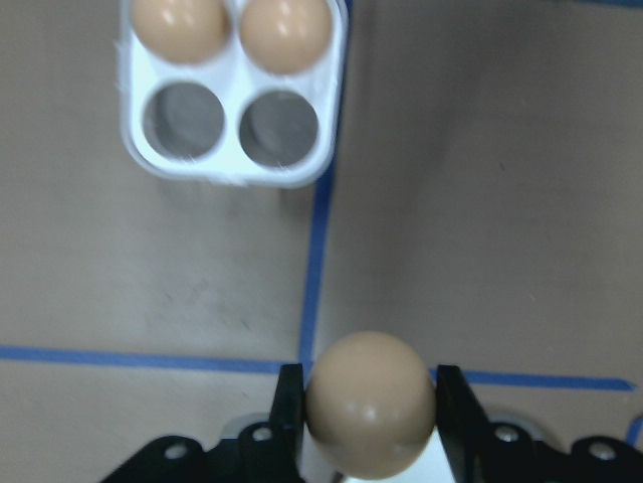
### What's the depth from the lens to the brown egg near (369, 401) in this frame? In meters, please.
Maybe 0.132 meters.

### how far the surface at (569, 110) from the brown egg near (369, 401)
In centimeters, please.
Approximately 22.6 centimeters.

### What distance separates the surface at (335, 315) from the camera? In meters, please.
Roughly 0.305 meters from the viewpoint.

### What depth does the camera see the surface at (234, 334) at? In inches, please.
12.1 inches.

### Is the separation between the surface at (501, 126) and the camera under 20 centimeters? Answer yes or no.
No

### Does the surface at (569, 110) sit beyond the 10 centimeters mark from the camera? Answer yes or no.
Yes

